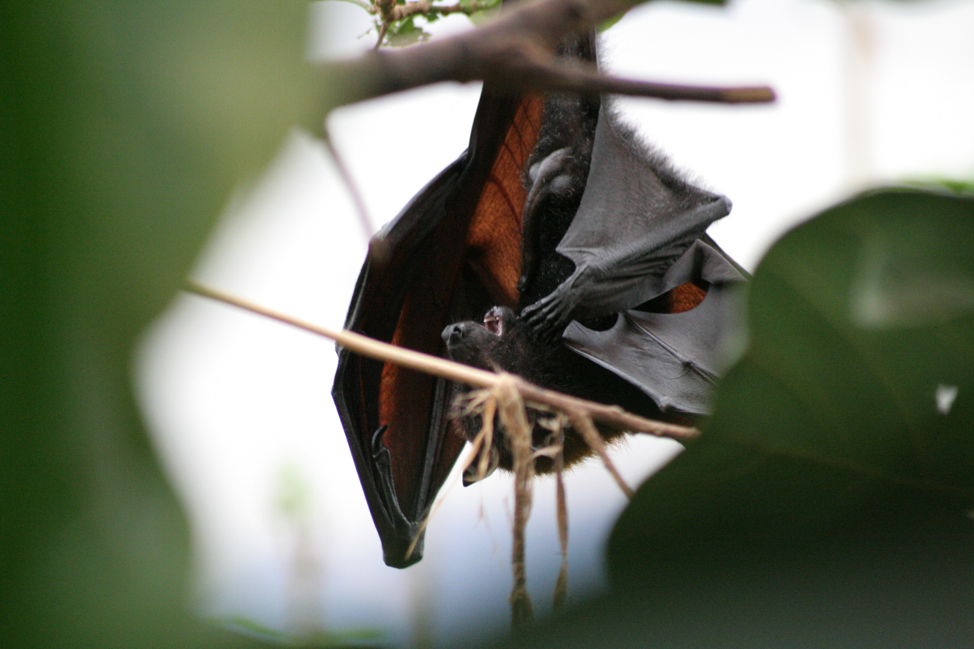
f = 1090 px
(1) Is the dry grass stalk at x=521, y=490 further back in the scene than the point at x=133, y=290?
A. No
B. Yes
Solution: B. Yes
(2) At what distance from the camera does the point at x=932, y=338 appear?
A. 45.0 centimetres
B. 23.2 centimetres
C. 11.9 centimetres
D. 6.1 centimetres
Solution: A. 45.0 centimetres
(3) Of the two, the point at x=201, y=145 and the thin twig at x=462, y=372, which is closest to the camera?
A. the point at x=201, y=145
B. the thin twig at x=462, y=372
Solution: A. the point at x=201, y=145
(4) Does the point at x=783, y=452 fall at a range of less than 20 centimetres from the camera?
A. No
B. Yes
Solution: A. No
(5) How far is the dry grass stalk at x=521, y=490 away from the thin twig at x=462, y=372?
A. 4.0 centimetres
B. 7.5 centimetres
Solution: B. 7.5 centimetres
